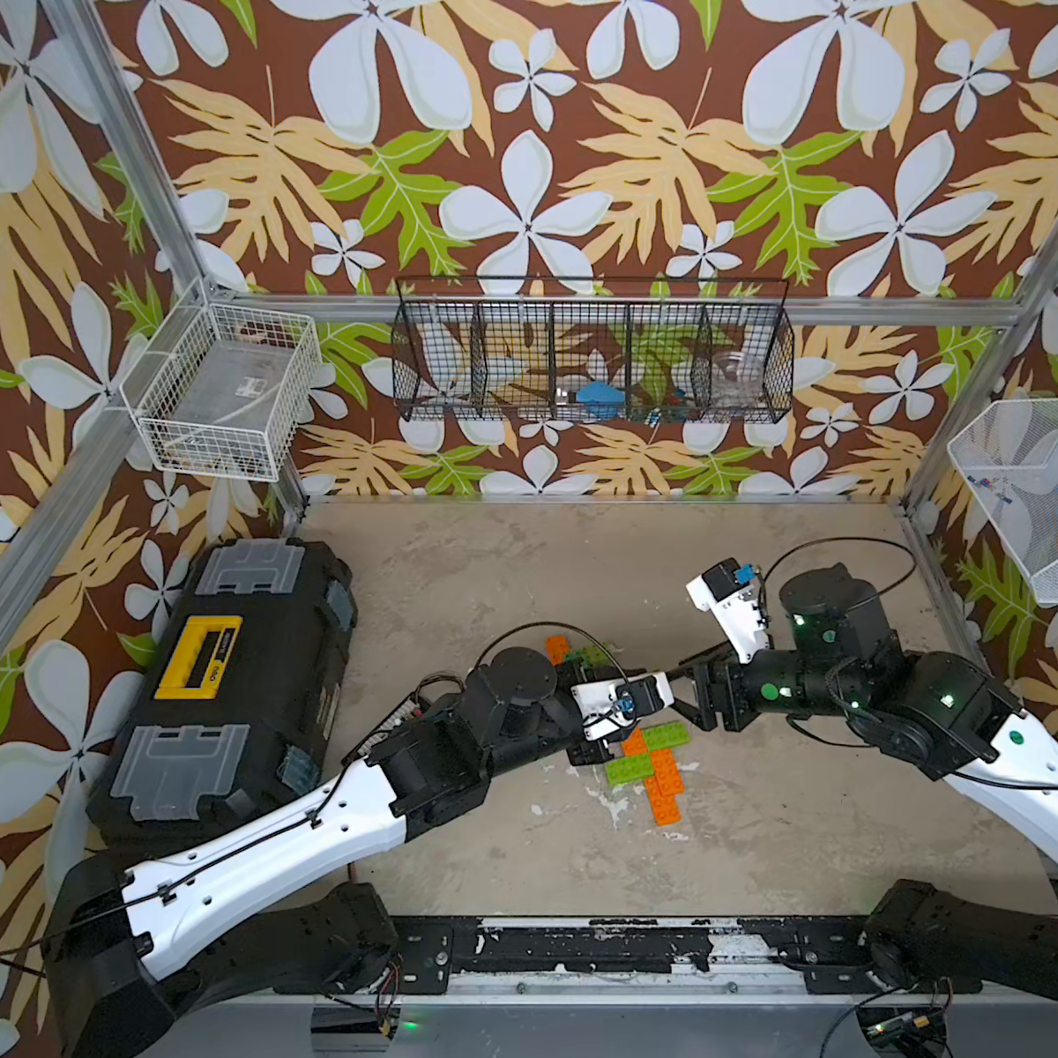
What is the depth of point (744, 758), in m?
0.92
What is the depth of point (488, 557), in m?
1.15
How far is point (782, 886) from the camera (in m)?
0.81
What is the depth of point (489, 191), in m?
0.84
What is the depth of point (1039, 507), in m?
0.94
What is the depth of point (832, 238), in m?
0.89
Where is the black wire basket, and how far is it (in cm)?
(684, 350), 98.8 cm
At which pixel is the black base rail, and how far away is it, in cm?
(833, 954), 75.7 cm
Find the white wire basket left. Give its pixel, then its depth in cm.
(218, 391), 86.8 cm
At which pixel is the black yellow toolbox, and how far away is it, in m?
(230, 727), 0.744 m
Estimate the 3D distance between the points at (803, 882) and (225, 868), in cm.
67.6
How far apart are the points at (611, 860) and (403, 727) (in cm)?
41.5
